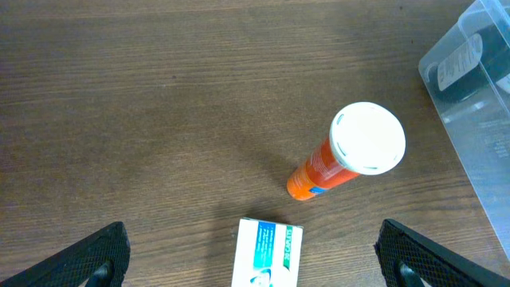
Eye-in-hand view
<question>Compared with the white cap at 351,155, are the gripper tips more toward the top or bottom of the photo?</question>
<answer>The gripper tips are closer to the bottom edge than the white cap at 351,155.</answer>
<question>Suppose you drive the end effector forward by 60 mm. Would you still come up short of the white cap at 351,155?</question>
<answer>no</answer>
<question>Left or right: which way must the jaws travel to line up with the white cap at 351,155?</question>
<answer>Going by the photo, right.</answer>
